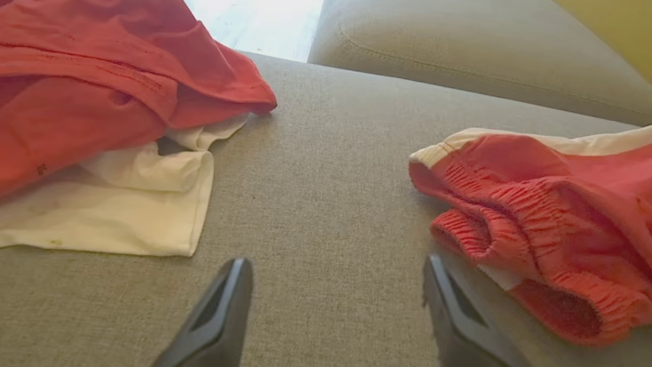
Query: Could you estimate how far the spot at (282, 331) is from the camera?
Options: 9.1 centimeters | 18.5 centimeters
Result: 18.5 centimeters
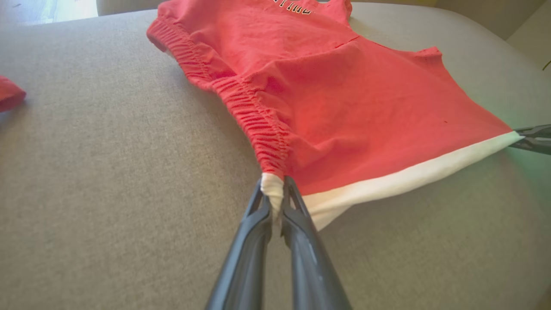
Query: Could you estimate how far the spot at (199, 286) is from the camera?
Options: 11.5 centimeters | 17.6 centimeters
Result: 11.5 centimeters
